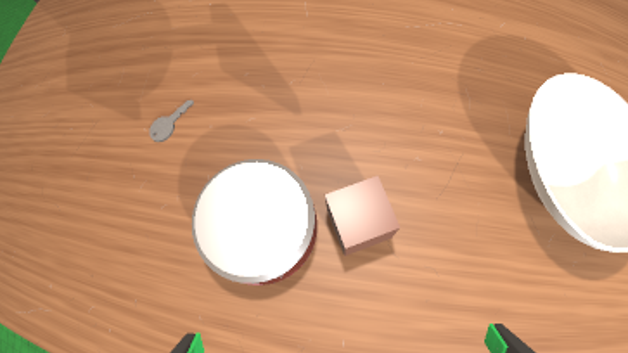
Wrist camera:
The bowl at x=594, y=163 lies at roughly 9.6 inches from the camera.
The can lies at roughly 8.7 inches from the camera.
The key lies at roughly 11.1 inches from the camera.
